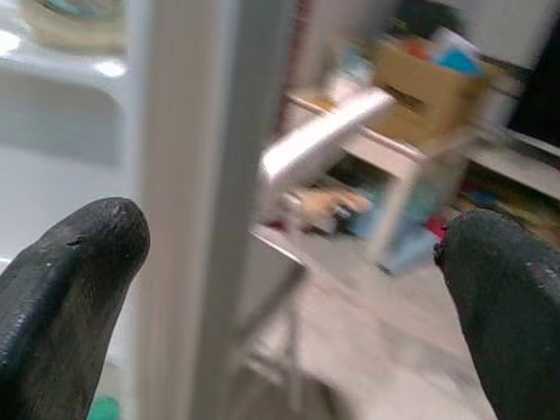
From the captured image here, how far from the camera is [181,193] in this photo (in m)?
0.238

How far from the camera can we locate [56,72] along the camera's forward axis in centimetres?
19.2

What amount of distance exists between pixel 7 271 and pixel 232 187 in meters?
0.203

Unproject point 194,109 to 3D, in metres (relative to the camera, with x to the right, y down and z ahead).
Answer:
(-0.040, -0.046, 0.224)

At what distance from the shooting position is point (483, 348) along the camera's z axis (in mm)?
88

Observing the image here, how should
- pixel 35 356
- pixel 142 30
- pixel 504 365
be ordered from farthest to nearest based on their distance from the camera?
pixel 142 30 → pixel 504 365 → pixel 35 356

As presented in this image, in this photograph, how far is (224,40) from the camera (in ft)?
0.728

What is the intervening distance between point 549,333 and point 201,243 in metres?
0.224

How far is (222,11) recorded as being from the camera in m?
0.213

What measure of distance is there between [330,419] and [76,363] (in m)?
1.026

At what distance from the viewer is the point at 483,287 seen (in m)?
0.088

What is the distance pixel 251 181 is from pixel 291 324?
0.635 m

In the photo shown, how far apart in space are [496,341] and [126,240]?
67mm

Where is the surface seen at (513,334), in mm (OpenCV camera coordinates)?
(37, 20, 79)

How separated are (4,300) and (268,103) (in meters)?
0.203

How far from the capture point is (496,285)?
8.4cm

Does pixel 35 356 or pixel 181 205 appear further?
pixel 181 205

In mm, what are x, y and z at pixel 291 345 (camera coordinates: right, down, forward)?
(19, 247, 892)

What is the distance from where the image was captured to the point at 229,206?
0.276 metres

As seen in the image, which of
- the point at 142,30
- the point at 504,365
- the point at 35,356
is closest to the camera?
the point at 35,356

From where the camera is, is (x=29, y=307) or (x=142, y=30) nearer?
(x=29, y=307)

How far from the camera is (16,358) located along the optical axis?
56 mm

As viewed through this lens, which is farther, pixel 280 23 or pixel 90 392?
pixel 280 23
